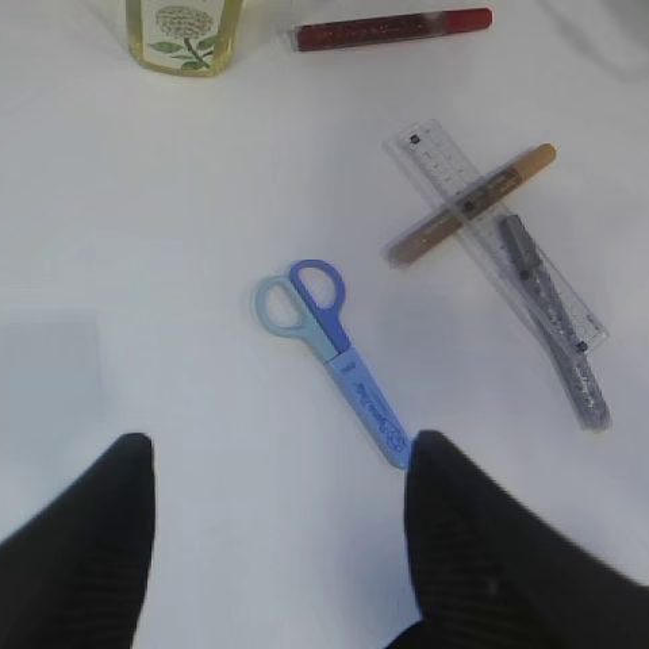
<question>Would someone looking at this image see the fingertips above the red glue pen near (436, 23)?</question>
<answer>no</answer>
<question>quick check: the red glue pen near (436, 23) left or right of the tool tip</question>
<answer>right</answer>
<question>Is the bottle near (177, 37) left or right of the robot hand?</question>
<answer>left</answer>
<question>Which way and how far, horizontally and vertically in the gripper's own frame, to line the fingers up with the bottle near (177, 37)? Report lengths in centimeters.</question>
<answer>left 5.3 centimetres, up 7.7 centimetres</answer>
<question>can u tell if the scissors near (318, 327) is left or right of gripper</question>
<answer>right</answer>
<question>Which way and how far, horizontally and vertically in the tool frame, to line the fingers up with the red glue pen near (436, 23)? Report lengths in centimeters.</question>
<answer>right 10.0 centimetres, up 8.5 centimetres</answer>
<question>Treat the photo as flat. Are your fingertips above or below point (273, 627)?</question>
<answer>above</answer>
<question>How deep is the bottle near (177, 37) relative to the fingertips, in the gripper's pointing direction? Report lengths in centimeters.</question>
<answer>about 28.0 centimetres</answer>
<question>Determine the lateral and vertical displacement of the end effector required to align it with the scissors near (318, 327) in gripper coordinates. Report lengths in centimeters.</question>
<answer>right 2.2 centimetres, down 6.7 centimetres</answer>
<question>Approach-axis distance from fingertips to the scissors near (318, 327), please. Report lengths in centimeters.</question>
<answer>about 22.5 centimetres</answer>
